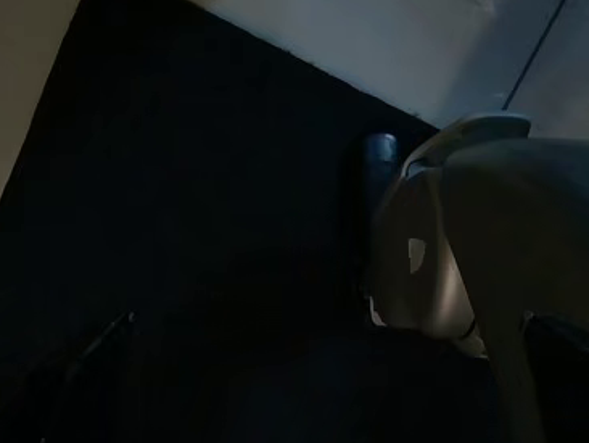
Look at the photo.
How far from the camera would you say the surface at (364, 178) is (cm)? 59.5 cm
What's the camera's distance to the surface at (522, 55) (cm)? 60.6 cm
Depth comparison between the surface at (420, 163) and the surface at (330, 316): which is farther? the surface at (330, 316)
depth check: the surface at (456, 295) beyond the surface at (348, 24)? no
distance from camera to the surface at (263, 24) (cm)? 59.6 cm
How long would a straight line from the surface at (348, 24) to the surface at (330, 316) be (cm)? 27.4 cm
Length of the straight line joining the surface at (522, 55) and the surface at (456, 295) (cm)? 42.7 cm
